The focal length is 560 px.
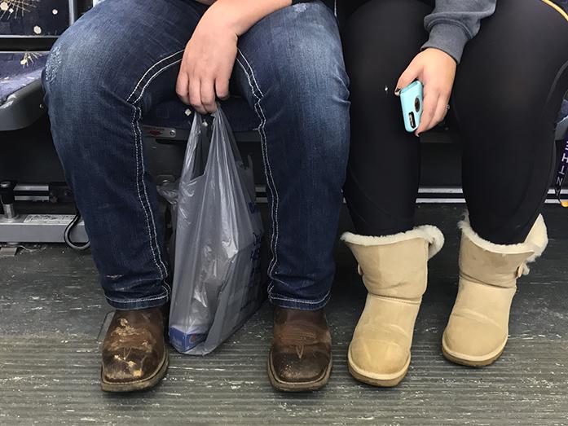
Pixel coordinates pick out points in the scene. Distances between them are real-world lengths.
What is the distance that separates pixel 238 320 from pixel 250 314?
0.07 metres

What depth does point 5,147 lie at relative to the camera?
1737 mm

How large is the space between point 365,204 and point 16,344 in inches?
29.3

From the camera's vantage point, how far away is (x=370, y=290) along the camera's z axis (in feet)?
3.55

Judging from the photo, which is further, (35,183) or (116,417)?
(35,183)

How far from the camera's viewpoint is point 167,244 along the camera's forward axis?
144 cm

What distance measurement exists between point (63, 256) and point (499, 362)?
1093 millimetres

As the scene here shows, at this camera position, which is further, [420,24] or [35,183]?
[35,183]

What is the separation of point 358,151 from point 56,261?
902mm

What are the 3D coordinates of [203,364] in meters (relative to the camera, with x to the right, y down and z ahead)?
(-0.15, 0.29, 1.07)

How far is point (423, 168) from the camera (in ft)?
5.79

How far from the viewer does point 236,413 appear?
3.14 ft

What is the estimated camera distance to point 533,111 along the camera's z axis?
924 mm

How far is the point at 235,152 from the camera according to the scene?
1094mm

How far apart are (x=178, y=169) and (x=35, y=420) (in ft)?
2.96

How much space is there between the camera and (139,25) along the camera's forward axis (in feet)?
3.20

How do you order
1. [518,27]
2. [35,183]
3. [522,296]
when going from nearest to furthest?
1. [518,27]
2. [522,296]
3. [35,183]

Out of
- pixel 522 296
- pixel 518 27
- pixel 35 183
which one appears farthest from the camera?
pixel 35 183

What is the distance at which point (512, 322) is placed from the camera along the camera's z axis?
4.01 feet

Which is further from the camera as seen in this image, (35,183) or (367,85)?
(35,183)

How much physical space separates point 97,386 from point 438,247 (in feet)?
2.23

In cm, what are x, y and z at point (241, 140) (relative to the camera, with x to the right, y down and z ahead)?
(-9, -15, 115)

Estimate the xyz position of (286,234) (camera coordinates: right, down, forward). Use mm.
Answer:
(4, 38, 1001)
